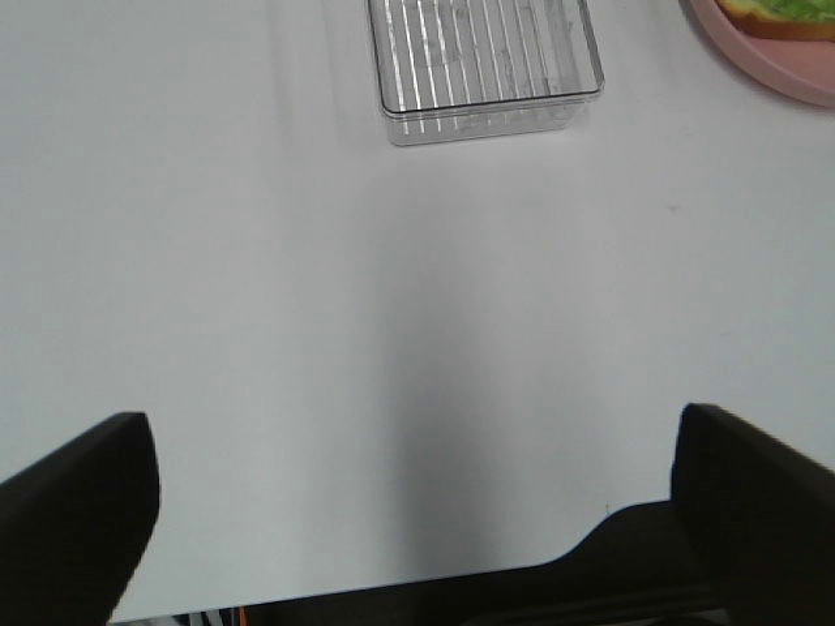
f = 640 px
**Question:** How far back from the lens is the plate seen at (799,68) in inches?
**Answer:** 16.8

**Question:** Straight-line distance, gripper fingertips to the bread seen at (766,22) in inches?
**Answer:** 16.7

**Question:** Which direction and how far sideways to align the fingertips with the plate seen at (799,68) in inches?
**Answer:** right 10.1

